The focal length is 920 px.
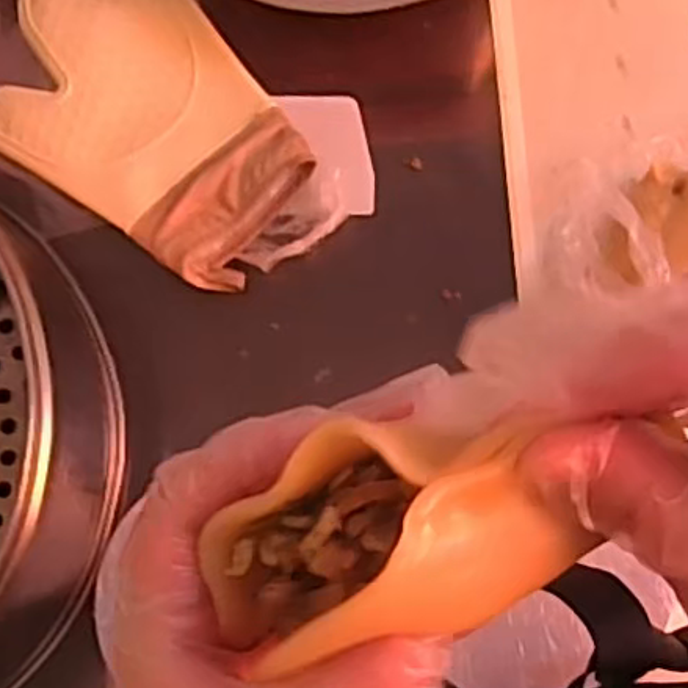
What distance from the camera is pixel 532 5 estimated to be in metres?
0.74

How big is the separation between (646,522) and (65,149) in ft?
2.17

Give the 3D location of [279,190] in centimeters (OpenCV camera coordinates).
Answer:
(-4.2, -11.0, 73.5)

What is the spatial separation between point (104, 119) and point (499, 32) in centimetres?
30.4

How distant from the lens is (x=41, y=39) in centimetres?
78.6

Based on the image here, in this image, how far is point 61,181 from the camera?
0.76 metres

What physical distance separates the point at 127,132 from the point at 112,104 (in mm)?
25

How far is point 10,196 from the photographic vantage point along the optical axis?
2.695 ft

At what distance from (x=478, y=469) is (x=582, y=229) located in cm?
43.8

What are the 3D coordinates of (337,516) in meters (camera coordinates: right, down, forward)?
(-0.001, 0.038, 0.201)

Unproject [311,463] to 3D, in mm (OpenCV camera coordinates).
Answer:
(-6, 26, 198)

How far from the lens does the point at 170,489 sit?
21.8 centimetres

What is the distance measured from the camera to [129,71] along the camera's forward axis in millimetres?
766

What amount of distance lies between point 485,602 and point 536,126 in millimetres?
585

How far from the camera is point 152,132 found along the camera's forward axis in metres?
0.75

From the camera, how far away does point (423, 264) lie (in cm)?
72.4

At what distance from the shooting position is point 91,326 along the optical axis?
757 mm
